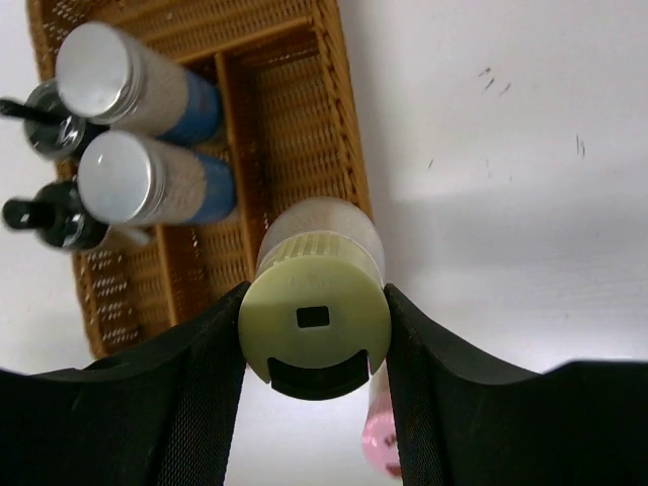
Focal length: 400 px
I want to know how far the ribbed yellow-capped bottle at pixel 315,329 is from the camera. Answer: 0.117 m from the camera.
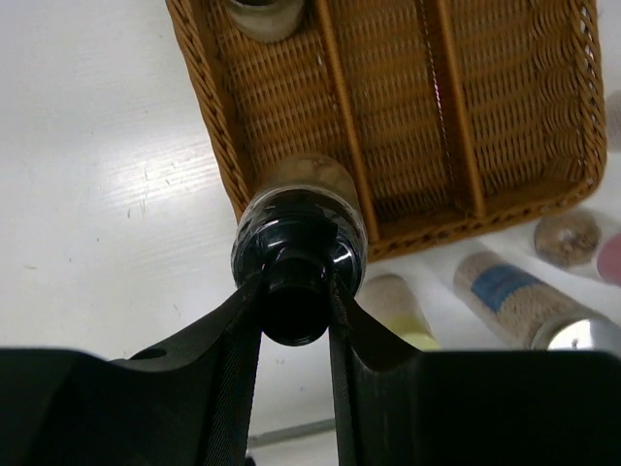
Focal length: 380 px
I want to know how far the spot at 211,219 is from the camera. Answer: 0.364 m from the camera.
